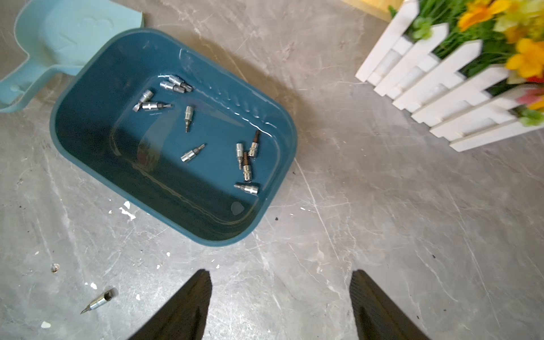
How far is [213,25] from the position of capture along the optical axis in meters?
0.31

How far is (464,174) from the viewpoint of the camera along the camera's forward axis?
302 mm

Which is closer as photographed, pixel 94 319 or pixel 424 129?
pixel 94 319

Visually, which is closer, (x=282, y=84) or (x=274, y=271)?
(x=274, y=271)

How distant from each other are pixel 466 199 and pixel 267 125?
323 mm

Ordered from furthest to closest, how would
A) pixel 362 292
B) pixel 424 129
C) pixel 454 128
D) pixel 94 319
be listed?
pixel 424 129 > pixel 454 128 > pixel 94 319 > pixel 362 292

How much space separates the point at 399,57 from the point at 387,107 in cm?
7.4

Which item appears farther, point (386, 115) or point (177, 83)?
point (386, 115)

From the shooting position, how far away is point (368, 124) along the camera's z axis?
30.3 centimetres

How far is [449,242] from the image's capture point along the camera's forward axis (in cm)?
28.2

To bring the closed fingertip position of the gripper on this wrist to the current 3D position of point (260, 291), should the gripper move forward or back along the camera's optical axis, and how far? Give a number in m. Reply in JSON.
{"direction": "forward", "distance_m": 0.155}

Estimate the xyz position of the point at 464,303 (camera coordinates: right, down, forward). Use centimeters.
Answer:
(26.3, 17.5, 26.9)

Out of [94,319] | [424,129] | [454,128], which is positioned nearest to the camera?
[94,319]

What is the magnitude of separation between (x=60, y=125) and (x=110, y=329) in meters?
0.22

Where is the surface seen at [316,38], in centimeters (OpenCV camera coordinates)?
(6.5, -20.7, 32.2)

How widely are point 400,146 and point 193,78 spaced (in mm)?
325

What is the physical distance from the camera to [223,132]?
277mm

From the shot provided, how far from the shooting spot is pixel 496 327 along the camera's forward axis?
26.8 cm

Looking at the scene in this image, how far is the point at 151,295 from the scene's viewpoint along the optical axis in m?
0.24

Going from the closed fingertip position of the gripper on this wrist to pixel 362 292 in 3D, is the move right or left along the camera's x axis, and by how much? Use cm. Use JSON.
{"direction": "right", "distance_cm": 3.6}

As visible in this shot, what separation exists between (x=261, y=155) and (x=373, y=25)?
0.29 metres

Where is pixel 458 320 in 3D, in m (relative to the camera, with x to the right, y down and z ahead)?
(0.250, 0.194, 0.265)

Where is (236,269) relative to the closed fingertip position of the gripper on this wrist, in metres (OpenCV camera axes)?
(-0.055, 0.071, 0.157)

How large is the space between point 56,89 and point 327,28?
1.371 ft

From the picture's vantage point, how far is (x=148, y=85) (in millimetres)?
276

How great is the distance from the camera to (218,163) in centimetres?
26.9

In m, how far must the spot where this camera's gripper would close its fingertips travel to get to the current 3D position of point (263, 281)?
0.18
